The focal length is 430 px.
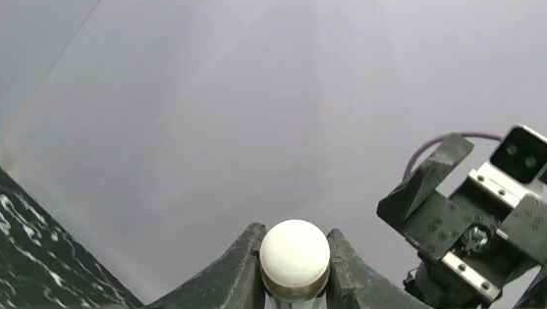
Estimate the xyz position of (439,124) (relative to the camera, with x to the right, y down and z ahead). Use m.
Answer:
(0.290, -0.053, 0.725)

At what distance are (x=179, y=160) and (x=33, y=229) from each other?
0.30m

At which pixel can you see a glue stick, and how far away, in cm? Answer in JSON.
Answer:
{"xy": [295, 256], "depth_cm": 10.5}

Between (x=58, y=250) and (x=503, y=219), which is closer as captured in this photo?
(x=503, y=219)

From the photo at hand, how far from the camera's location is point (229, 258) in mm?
108

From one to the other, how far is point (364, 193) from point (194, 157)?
1.087ft

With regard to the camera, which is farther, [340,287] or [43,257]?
[43,257]

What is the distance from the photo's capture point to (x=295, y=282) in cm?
10.5

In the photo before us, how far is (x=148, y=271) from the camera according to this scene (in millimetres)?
893

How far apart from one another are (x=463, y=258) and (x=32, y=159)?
34.84 inches

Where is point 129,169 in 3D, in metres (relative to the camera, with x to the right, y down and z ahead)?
(-0.286, 0.031, 0.867)

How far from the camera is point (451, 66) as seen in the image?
704mm

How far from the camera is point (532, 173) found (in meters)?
0.34

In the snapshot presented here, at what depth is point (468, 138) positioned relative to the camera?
2.360 feet

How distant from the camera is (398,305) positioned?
0.08m

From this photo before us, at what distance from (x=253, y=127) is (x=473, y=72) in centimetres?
39.4

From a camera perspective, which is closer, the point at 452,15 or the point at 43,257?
the point at 452,15

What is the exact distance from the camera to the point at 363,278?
9.1 cm
